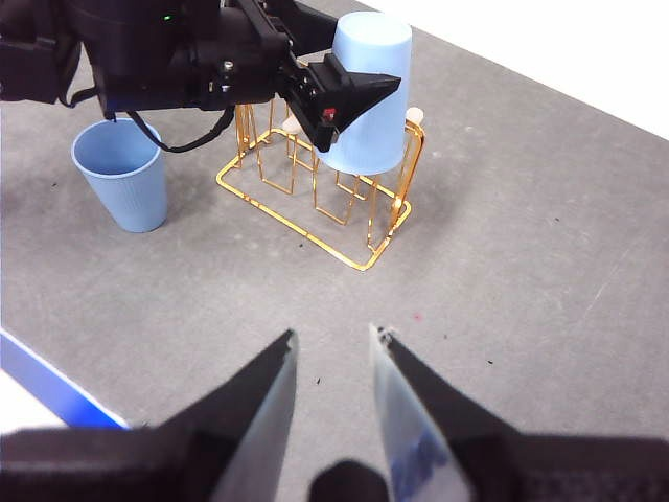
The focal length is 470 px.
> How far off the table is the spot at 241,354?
0.0 inches
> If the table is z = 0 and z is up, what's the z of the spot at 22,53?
10.9 inches
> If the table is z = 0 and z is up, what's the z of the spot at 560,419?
0.0 inches
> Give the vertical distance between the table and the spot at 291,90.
9.5 inches
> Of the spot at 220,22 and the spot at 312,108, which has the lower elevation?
the spot at 312,108
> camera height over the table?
18.2 inches
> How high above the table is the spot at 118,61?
10.8 inches
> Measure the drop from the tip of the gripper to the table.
13.2 inches
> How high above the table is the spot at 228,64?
10.4 inches
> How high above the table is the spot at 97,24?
11.5 inches
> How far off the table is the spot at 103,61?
10.7 inches
